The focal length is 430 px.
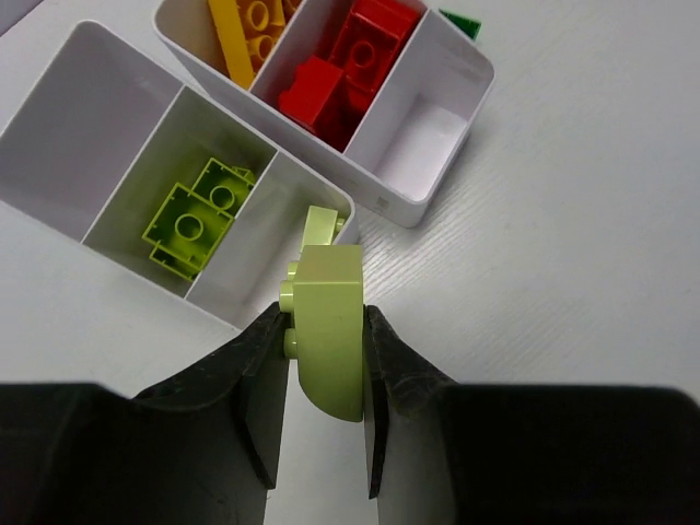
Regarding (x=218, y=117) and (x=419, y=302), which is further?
(x=419, y=302)

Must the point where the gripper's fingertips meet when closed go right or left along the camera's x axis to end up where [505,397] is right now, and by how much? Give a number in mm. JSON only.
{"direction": "right", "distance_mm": 18}

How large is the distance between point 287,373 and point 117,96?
0.624 ft

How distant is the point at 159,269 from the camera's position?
9.32 inches

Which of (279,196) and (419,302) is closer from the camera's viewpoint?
(279,196)

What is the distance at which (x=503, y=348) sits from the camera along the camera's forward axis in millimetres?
288

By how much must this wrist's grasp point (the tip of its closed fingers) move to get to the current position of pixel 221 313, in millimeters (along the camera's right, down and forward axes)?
(-60, 9, 85)

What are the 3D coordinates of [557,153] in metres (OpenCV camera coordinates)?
(0.151, -0.079, 0.299)

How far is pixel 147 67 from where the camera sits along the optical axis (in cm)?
21.6

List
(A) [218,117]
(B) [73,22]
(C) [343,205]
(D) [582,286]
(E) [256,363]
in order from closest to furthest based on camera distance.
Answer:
(E) [256,363] → (A) [218,117] → (C) [343,205] → (D) [582,286] → (B) [73,22]

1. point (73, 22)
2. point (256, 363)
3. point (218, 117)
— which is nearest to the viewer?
point (256, 363)

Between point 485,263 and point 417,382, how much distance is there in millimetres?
232

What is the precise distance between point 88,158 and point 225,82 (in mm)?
97

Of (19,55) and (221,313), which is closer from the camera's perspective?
(221,313)

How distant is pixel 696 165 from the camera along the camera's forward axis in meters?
0.29

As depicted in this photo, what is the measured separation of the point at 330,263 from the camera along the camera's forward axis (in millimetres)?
134

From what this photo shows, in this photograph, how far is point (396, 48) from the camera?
0.737ft

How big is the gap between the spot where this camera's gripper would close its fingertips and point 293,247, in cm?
16.3

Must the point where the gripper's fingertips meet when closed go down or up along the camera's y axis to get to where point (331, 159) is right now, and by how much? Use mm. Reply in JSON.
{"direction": "up", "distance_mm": 73}

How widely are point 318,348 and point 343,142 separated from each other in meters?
0.16

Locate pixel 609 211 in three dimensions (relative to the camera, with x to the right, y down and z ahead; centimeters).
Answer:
(18.3, -3.8, 29.1)

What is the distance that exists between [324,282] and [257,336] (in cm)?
2.4

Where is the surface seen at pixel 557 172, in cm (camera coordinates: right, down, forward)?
(15.1, -6.6, 29.8)

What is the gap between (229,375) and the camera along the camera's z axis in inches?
3.32

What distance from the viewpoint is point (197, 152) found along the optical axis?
24.2 centimetres

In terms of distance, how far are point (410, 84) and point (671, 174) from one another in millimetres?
190

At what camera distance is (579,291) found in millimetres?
287
